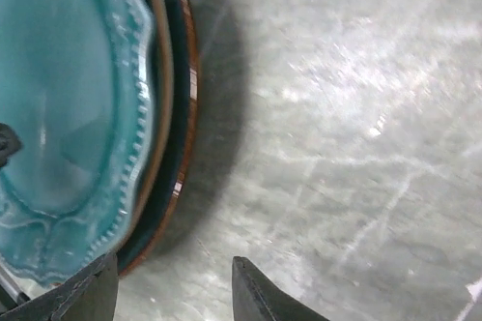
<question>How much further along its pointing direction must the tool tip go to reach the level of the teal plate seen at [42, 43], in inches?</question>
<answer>Close to 4.8 in.</answer>
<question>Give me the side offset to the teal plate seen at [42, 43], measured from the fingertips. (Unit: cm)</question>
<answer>7.0 cm left, approximately.</answer>
